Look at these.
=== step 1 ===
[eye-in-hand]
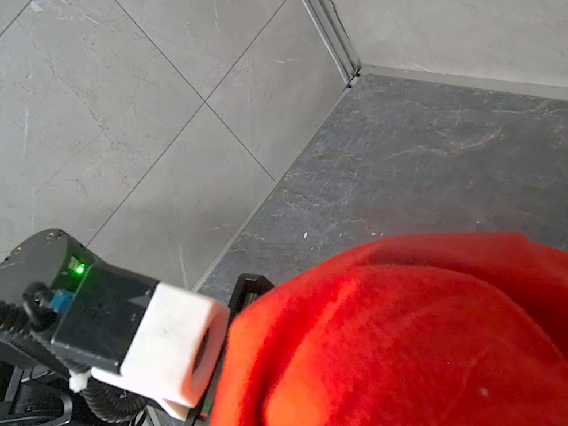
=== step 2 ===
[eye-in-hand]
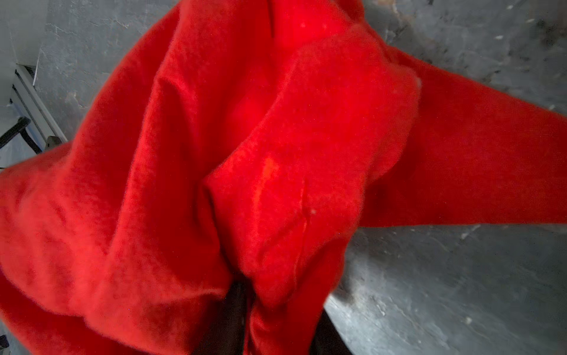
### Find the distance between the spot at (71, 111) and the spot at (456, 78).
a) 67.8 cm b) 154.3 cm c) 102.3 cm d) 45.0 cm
d) 45.0 cm

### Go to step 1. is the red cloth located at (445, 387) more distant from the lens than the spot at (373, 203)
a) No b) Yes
a) No

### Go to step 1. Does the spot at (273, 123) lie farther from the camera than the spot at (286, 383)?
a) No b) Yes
b) Yes

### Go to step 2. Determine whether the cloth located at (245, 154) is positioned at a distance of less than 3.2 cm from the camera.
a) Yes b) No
b) No

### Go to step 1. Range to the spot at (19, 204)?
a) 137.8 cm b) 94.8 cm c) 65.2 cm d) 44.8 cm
c) 65.2 cm

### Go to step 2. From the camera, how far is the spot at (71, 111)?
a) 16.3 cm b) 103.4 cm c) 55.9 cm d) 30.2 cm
d) 30.2 cm

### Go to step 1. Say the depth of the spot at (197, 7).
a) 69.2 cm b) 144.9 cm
a) 69.2 cm

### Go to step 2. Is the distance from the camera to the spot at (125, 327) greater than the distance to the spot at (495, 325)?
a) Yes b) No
b) No

